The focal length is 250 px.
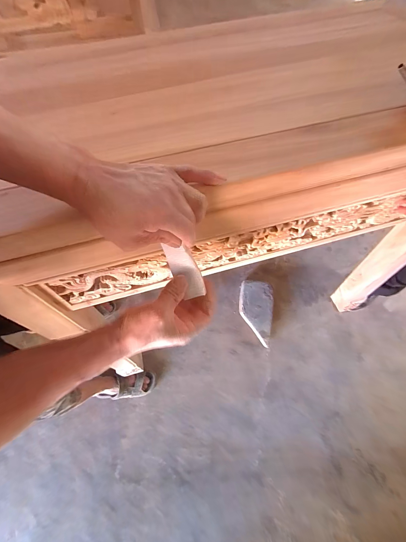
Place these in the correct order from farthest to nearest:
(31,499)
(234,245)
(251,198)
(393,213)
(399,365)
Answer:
(399,365), (31,499), (393,213), (234,245), (251,198)

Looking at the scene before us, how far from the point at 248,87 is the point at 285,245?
281 mm

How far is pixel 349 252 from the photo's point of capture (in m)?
1.270

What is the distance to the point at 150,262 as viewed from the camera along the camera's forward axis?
415mm

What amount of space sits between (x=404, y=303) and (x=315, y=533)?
1037mm

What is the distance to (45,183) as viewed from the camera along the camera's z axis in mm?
232

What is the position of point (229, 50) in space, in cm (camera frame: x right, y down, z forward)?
(5.4, -45.0, 50.5)

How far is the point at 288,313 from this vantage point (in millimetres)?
1209

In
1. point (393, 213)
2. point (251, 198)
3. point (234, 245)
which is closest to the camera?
point (251, 198)

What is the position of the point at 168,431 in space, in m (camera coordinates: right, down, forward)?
(-0.145, 0.678, 1.046)

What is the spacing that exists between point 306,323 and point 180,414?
2.331 ft

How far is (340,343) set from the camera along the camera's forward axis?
1.138 metres

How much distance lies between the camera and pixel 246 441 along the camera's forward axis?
1.047 meters

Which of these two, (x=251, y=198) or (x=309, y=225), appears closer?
(x=251, y=198)

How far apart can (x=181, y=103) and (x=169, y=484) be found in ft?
4.222

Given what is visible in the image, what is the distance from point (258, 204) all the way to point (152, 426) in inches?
41.95

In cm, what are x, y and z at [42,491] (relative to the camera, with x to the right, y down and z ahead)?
(-64.1, 88.0, 99.1)

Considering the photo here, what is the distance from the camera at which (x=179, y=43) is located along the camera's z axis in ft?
1.751

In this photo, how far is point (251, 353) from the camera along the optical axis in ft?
3.703

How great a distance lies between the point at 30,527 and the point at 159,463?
0.532 m

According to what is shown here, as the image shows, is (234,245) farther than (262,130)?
Yes

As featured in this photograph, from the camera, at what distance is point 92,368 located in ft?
0.977

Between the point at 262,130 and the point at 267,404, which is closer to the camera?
the point at 262,130
